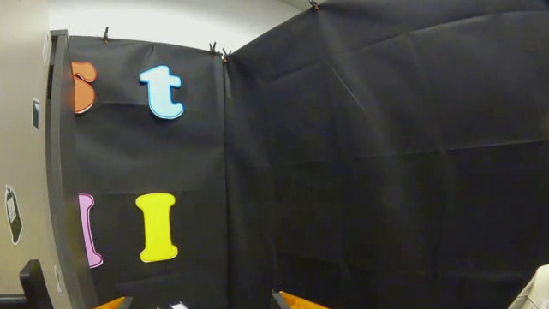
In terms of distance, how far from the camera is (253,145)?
3.590 ft

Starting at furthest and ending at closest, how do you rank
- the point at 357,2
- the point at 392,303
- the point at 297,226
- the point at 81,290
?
the point at 297,226 > the point at 357,2 > the point at 392,303 > the point at 81,290

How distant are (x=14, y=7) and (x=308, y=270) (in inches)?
38.28

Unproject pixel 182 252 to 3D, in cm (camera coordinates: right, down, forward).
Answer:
(-35.3, 44.8, 97.9)

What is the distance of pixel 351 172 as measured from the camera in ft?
2.480

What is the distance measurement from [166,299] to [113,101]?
932 millimetres

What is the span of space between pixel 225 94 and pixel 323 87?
1.900 feet

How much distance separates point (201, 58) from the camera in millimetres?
1227

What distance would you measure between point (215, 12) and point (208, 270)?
5.301ft

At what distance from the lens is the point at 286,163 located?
3.123 ft

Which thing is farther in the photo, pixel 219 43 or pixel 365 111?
pixel 219 43

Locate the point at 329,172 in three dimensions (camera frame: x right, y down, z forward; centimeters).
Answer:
(16.7, 5.8, 81.6)

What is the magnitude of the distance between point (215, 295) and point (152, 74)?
1.127 meters

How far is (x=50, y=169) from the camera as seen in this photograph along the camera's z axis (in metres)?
0.287

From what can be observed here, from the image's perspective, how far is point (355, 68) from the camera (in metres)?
0.743

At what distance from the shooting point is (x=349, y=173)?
2.500 ft

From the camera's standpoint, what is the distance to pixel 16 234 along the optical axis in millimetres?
128

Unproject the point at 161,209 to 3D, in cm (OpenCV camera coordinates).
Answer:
(-42.4, 23.8, 95.4)

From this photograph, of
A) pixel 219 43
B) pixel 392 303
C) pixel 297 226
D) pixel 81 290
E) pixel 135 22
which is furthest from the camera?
pixel 219 43

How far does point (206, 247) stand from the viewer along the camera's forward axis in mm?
1055

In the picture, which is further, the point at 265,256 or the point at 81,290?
the point at 265,256

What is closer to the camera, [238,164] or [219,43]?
[238,164]

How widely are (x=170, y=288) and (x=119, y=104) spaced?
2.822 ft
